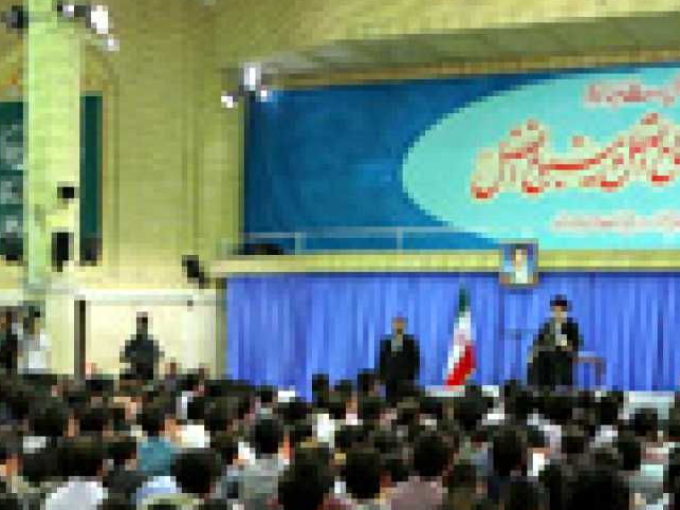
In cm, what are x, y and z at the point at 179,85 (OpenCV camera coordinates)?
(-235, -246, 1596)

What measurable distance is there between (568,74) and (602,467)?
11804mm

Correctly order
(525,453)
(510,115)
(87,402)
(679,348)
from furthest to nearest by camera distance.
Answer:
(510,115) > (679,348) > (87,402) > (525,453)

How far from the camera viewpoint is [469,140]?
14.7 m

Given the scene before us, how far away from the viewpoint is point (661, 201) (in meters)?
13.7

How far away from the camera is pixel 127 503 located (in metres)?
2.94

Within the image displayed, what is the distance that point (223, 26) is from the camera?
15.5 m

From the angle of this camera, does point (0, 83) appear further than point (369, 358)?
Yes

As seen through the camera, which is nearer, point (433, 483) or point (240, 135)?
point (433, 483)

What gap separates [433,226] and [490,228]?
2.53 ft

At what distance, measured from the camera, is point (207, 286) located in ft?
51.2

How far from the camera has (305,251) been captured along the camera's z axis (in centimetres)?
1549

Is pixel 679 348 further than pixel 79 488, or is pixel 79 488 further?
pixel 679 348

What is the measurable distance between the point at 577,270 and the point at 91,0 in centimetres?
848

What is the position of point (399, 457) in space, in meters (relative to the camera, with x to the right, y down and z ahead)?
(0.24, 0.83, 4.42)

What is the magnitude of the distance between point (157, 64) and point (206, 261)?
3.01 metres

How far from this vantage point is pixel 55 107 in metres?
12.8

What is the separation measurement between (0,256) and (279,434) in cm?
1286

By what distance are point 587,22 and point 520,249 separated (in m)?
2.68

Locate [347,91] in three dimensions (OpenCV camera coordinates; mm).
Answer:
(93, -2267, 15430)

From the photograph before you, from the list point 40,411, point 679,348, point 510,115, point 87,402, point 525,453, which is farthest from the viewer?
point 510,115

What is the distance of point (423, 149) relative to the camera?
14.9 m

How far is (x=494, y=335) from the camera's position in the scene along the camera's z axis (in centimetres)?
1293
